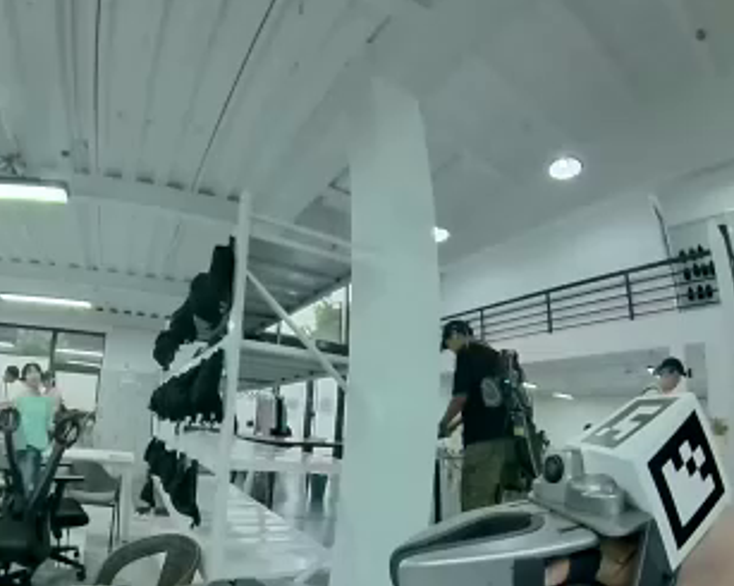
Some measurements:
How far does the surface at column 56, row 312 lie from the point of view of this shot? Roughly 11.9 ft from the viewpoint.
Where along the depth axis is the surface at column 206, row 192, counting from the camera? Roughly 8.9 ft.
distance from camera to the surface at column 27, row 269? It's 10.0 ft away.
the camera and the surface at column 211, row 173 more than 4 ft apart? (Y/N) Y.
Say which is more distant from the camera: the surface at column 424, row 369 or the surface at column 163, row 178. The surface at column 163, row 178 is further.
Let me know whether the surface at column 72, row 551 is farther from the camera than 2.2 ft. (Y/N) Y.
